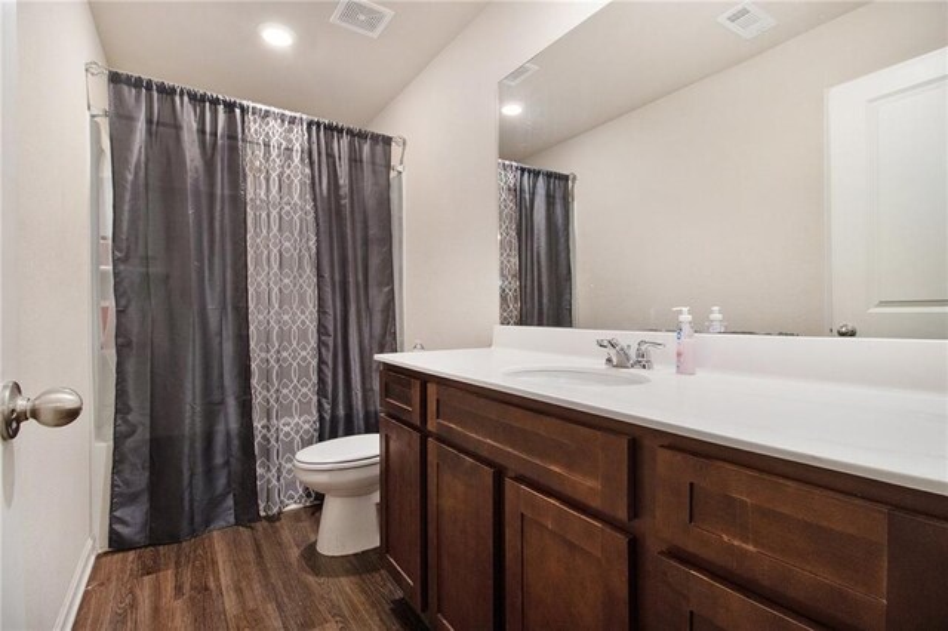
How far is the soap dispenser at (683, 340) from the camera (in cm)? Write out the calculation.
Endpoints: (684, 306), (686, 375)
Real size: about 18.6 cm
Size in pixels = sqrt((686 - 684)^2 + (375 - 306)^2) = 69 px
Focal length: about 450 px
Distance from the camera = focal length * real size / size in pixels = 450 * 18.6 / 69 = 121.3 cm
